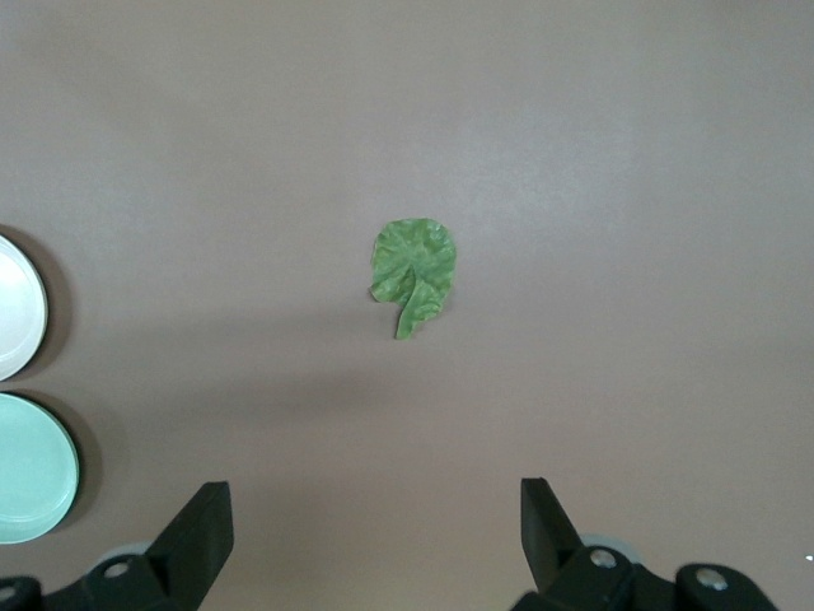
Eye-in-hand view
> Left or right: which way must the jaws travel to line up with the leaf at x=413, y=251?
The leaf at x=413, y=251 is positioned to the gripper's right.
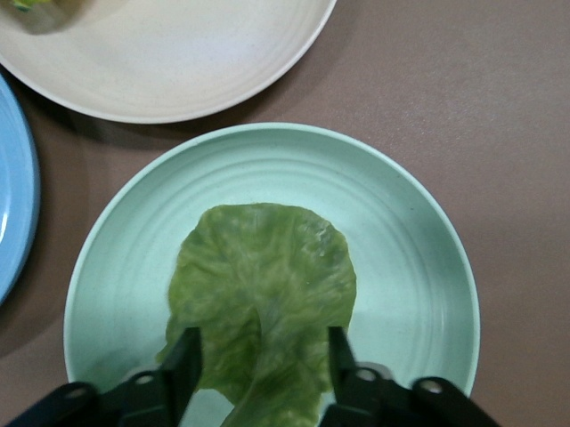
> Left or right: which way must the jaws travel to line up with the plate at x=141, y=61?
The plate at x=141, y=61 is positioned to the gripper's left.
